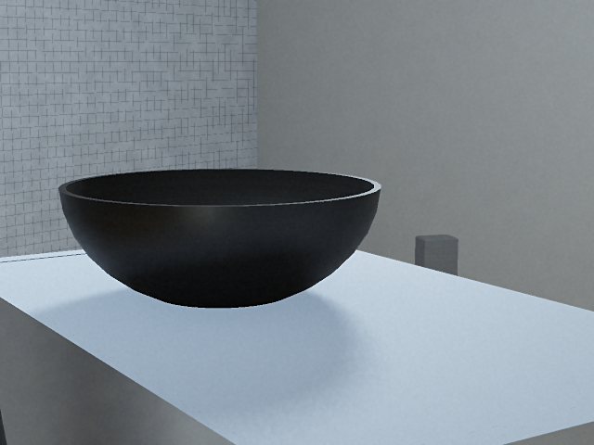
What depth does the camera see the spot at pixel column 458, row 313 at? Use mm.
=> 433 millimeters
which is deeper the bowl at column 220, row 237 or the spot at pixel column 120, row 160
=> the spot at pixel column 120, row 160
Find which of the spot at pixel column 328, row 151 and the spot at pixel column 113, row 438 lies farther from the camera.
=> the spot at pixel column 328, row 151
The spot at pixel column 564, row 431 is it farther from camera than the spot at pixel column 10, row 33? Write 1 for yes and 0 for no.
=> 0
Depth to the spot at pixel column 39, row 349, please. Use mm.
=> 421 millimeters
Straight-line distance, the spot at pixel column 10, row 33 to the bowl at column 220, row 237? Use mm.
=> 3061 millimeters
